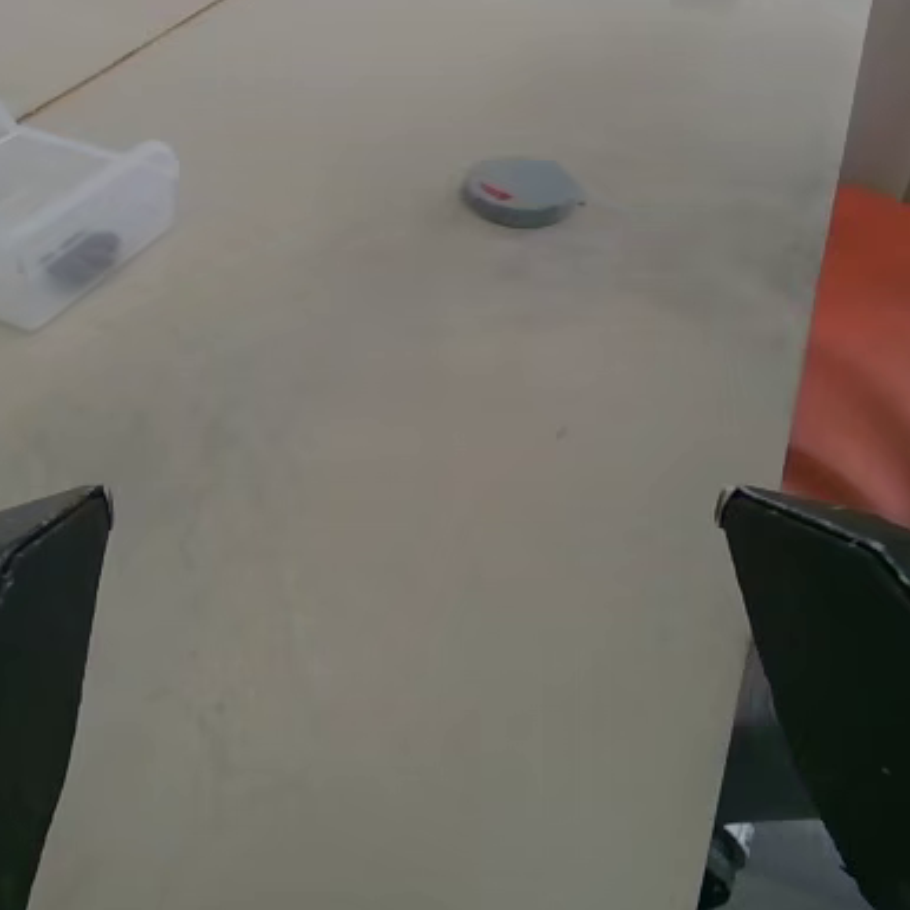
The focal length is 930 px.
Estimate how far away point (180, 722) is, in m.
0.224
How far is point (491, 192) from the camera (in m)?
0.401
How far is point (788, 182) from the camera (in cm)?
41.7
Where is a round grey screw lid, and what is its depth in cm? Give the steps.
Position in the image: (515, 192)
Endpoints: (463, 193), (581, 193)
Size in the image = 581 - 463 = 118 px
Real size ≈ 5.2 cm
Depth = focal length × real size / size in the image = 930 × 5.2 / 118 = 41.0 cm
